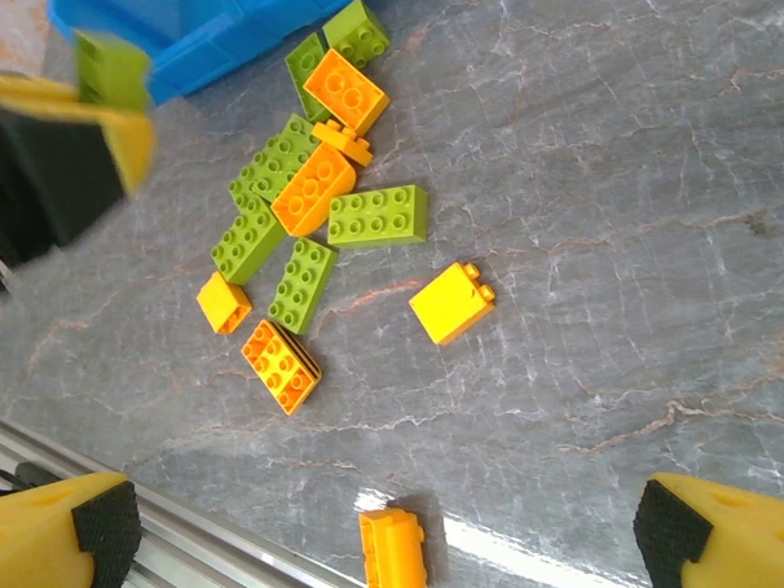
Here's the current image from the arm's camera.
- To approach the green brick near (308, 270) from its side facing toward the gripper, should you come in from the left or right, in the camera's view?
- right
- If the blue bin near (196, 38) were pushed directly away from the centre of the photo, which way would it move in the image, left or right?
- left
- Scanning sideways across the image, starting from which edge, left or right, would the blue bin near (196, 38) turn up later?
- right
